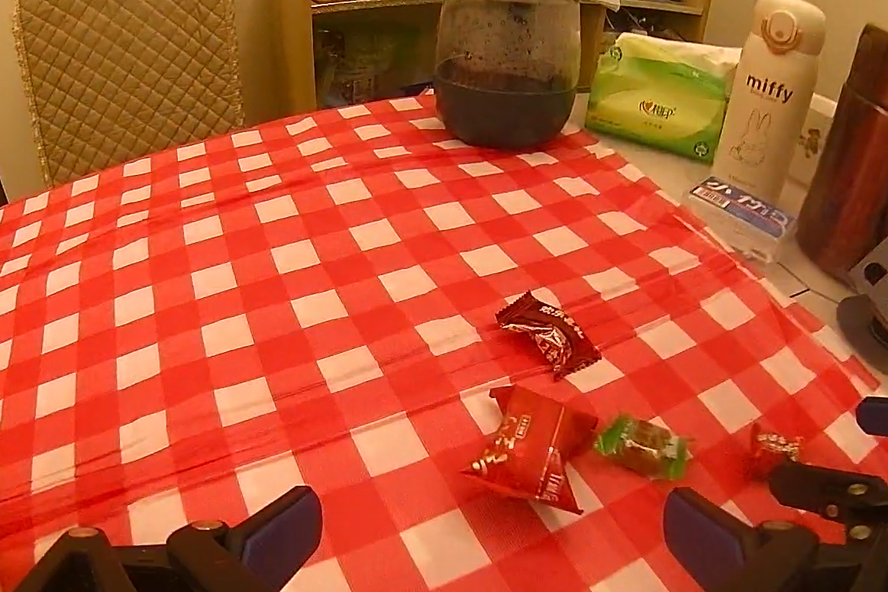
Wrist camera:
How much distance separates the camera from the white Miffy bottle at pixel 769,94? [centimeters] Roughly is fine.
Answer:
It's 38 centimeters away.
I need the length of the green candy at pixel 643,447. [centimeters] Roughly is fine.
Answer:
close to 4 centimeters
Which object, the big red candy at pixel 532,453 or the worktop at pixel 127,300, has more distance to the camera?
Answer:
The worktop lies farther out.
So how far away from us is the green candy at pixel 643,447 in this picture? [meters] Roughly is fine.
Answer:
0.24 meters from the camera.
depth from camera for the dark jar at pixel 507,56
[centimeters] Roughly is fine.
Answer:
About 41 centimeters from the camera.
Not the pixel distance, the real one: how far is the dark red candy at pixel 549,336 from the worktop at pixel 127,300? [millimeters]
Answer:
About 260 millimeters, straight-line.
